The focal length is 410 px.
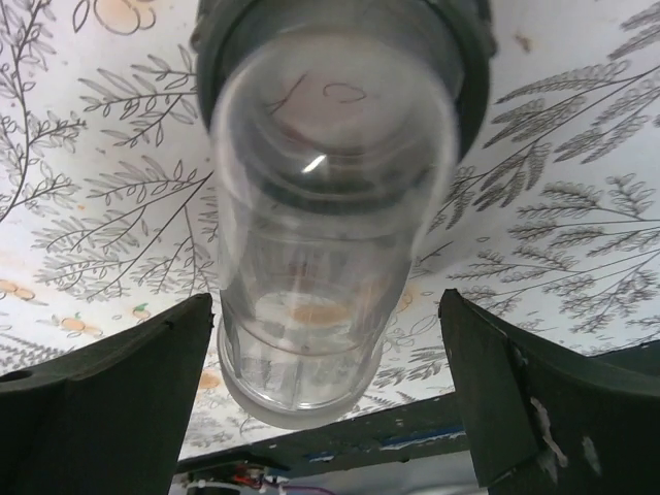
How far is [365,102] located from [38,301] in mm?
183

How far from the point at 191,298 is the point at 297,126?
2.74 inches

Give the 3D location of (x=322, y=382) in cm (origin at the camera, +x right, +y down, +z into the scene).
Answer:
(-0.3, 5.0, 15.6)

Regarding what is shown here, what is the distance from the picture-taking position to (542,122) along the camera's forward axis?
0.350 ft

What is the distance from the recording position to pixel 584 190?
0.406 ft

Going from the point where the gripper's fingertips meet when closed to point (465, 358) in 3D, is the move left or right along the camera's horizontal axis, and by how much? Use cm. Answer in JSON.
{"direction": "right", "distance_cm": 4.2}

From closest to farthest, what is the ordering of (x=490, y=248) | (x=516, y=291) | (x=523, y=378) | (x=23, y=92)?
(x=523, y=378) → (x=23, y=92) → (x=490, y=248) → (x=516, y=291)

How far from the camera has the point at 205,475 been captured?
0.46 meters

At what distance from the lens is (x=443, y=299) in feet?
0.49

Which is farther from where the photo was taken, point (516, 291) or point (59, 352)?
point (59, 352)

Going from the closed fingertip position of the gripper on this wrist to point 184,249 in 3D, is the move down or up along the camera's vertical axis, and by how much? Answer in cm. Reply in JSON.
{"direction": "up", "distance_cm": 2.0}

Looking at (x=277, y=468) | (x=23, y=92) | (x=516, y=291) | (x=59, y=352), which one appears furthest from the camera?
(x=277, y=468)

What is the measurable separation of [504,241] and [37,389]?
0.451ft

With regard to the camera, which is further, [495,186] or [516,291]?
[516,291]

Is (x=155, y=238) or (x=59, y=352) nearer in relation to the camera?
(x=155, y=238)

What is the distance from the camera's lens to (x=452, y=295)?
0.14m

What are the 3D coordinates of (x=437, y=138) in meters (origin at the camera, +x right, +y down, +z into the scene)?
(0.029, -0.030, 0.108)

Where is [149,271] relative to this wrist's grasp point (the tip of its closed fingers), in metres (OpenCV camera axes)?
(-0.074, -0.011, 0.018)

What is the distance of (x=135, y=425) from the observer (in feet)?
0.30

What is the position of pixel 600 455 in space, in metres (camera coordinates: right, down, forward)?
(0.042, 0.031, 0.062)

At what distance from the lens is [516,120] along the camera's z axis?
107 mm

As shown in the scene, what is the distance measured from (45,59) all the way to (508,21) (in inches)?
4.33

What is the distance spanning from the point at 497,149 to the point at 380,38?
0.157 feet

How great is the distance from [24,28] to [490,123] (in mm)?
116

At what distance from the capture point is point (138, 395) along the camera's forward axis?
0.09 meters

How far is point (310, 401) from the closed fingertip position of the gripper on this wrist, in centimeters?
4.2

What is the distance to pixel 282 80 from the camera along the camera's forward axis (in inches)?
3.79
